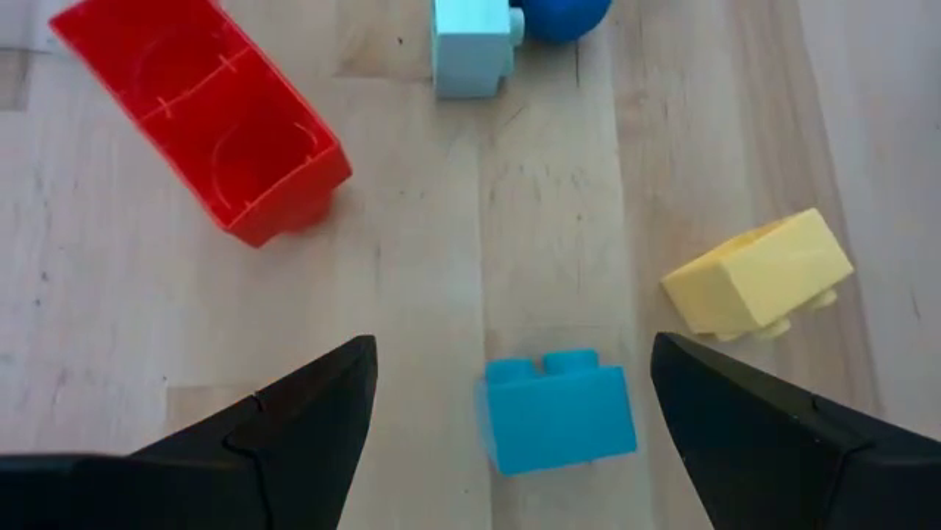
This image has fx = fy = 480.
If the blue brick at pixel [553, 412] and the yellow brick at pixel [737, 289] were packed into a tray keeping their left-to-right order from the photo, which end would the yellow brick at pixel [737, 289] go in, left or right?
Right
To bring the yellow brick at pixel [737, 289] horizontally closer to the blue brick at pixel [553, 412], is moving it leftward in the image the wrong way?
No
